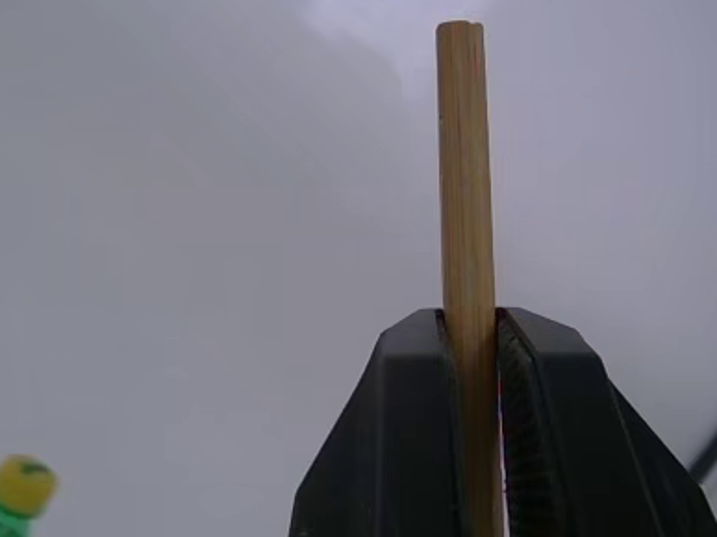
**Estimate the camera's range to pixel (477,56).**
0.108 metres

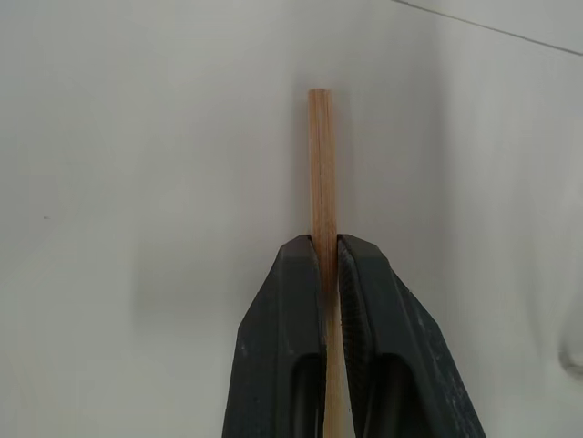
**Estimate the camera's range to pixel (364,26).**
0.116 metres

